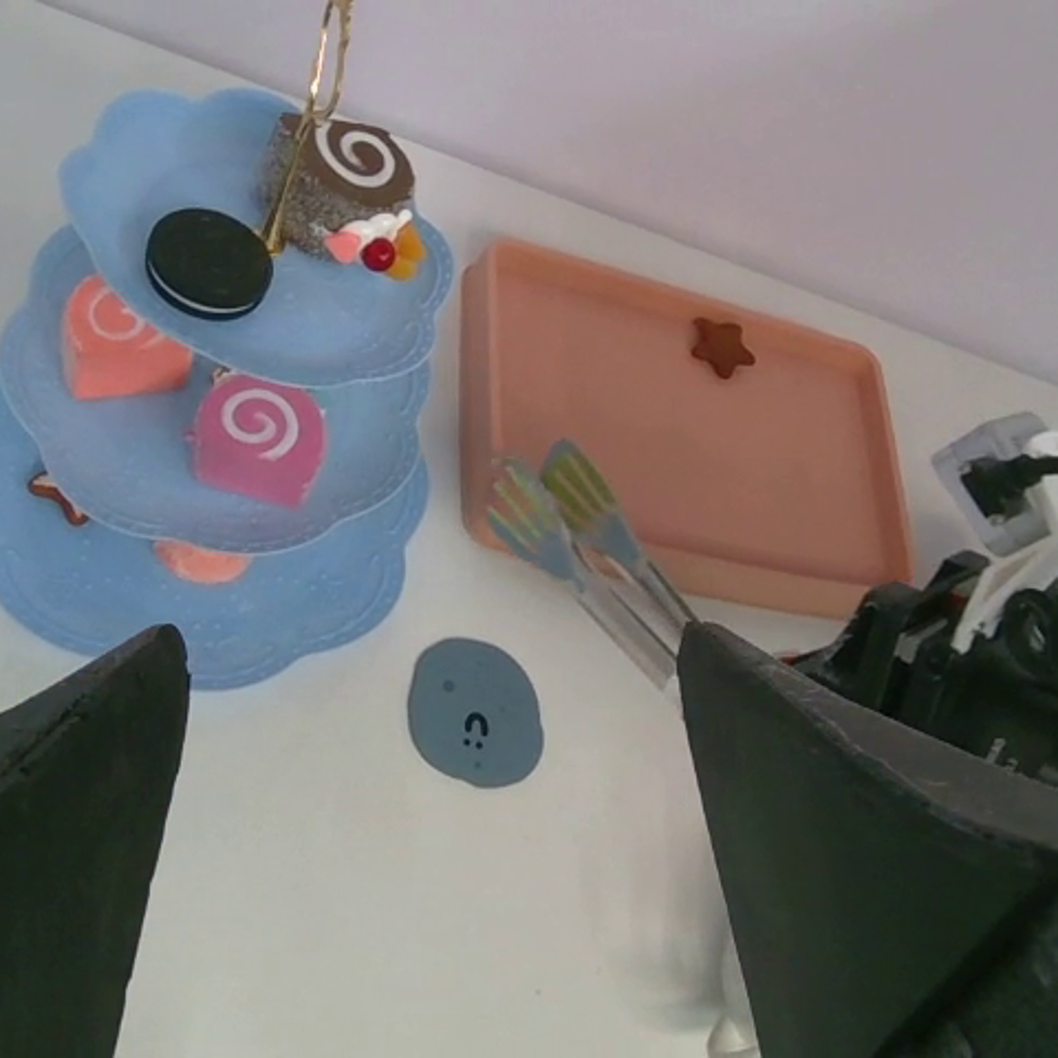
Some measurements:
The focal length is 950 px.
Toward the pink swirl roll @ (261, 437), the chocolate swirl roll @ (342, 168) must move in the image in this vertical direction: down.
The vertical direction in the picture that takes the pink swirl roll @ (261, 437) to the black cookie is up.
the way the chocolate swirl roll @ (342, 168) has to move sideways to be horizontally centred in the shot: right.
